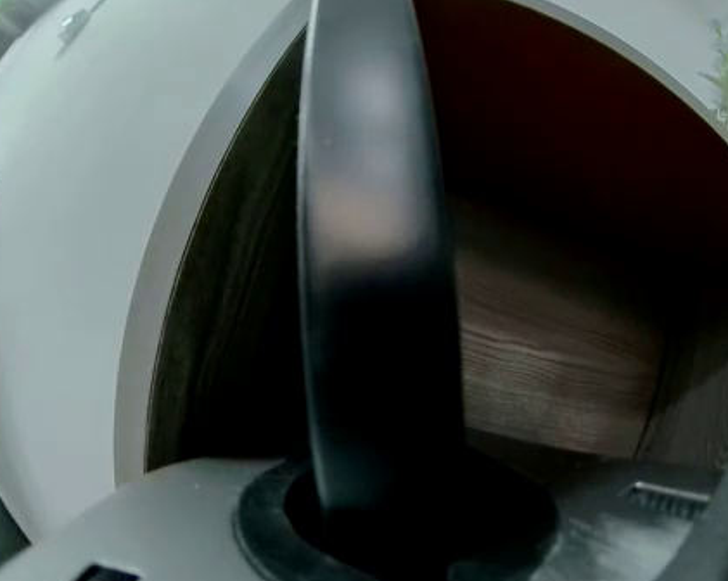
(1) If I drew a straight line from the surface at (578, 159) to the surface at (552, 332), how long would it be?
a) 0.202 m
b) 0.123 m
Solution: b) 0.123 m
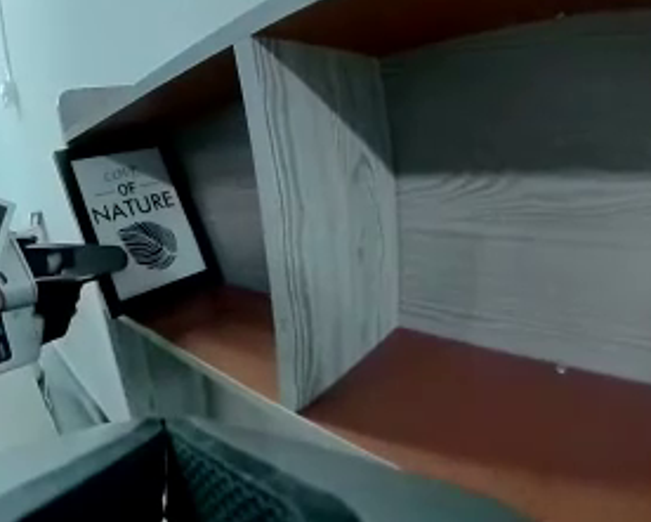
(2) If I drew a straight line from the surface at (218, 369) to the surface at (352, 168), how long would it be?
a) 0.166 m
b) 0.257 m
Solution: a) 0.166 m
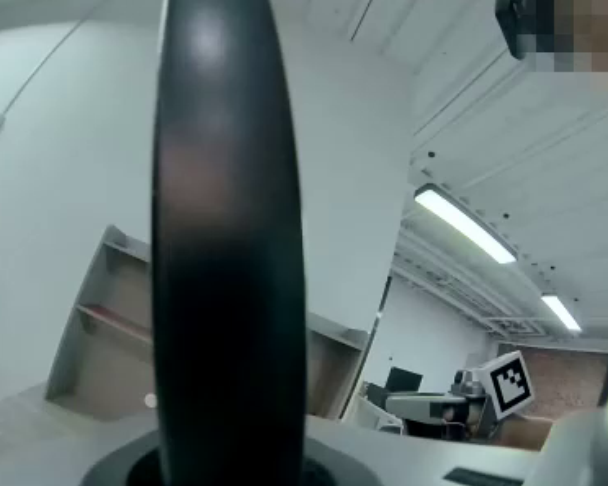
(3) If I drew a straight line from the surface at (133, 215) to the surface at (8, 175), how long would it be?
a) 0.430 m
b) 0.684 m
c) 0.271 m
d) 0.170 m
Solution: b) 0.684 m
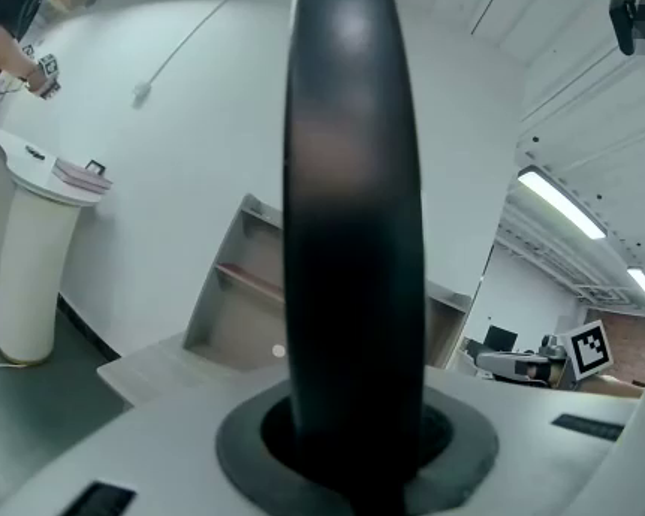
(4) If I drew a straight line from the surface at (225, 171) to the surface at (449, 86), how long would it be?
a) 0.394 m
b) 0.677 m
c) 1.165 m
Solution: c) 1.165 m
